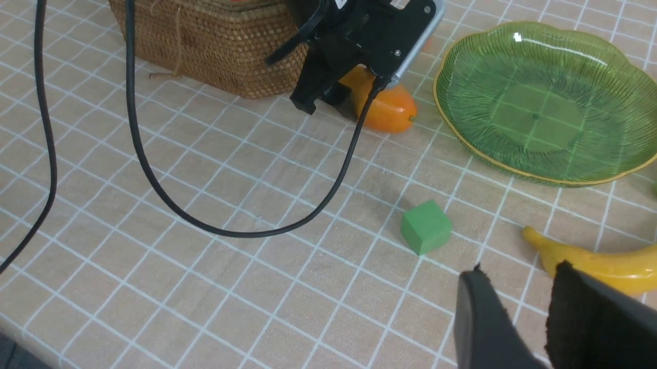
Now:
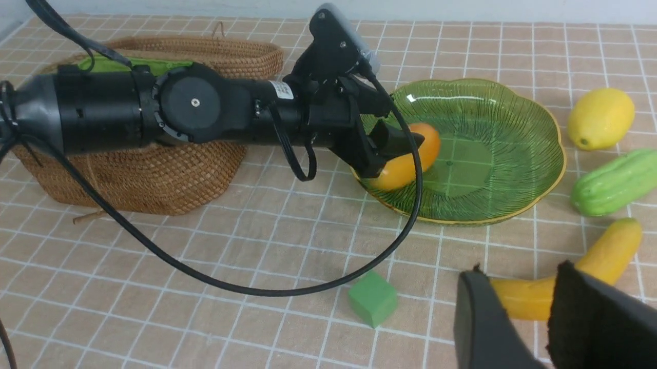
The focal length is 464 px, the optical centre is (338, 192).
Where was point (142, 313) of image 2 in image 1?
[199, 182]
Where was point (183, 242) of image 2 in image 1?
[249, 126]
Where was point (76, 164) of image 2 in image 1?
[163, 19]
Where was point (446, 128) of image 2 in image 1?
[542, 79]
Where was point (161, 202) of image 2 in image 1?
[236, 80]
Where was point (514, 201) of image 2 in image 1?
[594, 171]
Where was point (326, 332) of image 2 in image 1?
[370, 247]
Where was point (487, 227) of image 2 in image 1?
[560, 190]
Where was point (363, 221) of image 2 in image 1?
[431, 151]
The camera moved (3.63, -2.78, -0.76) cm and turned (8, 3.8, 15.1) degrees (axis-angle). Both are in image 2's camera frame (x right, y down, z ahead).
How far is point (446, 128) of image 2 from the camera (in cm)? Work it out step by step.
Same point in image 1: (542, 79)
Lens distortion: small
With the camera's turn undone = (542, 79) rotated by (-8, -3.8, -15.1) degrees = (475, 105)
Disparity in x = 475 - 446 = 29 px
Pixels from centre = 475 - 338 = 137 px
Depth = (focal length * move right - pixels from centre * move ahead) / disparity = (464 * 3.63 - 137 * (-0.76)) / 29 = (1684.32 - (-104.12)) / 29 = 1788.44 / 29 = 61.7 cm
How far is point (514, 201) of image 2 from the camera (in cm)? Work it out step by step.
Same point in image 1: (594, 171)
Lens distortion: small
With the camera's turn undone = (594, 171) rotated by (-8, -3.8, -15.1) degrees = (549, 175)
Disparity in x = 549 - 514 = 35 px
Pixels from centre = 549 - 338 = 211 px
Depth = (focal length * move right - pixels from centre * move ahead) / disparity = (464 * 3.63 - 211 * (-0.76)) / 35 = (1684.32 - (-160.36)) / 35 = 1844.68 / 35 = 52.7 cm
